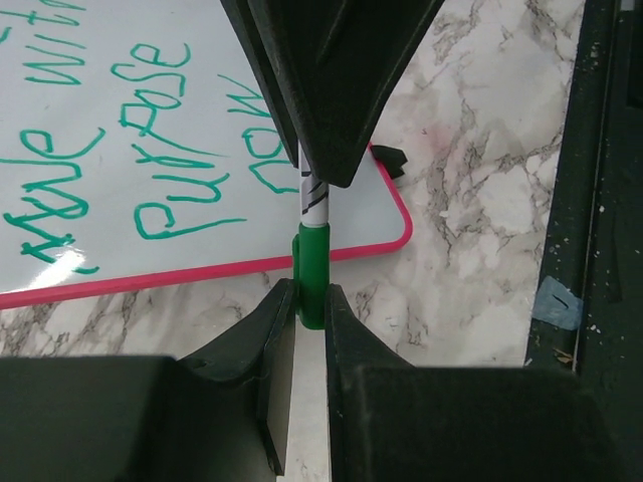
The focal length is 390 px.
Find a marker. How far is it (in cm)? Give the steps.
Location: (311, 245)
Endpoints: (295, 236), (329, 236)
Size in pixels = 329 - 295 = 34 px
Physical size ≈ 1.3 cm
Distance = focal length * physical size / size in pixels = 390 * 1.3 / 34 = 14.9 cm
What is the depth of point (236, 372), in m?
0.069
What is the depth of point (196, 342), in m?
0.307
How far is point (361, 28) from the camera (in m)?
0.105
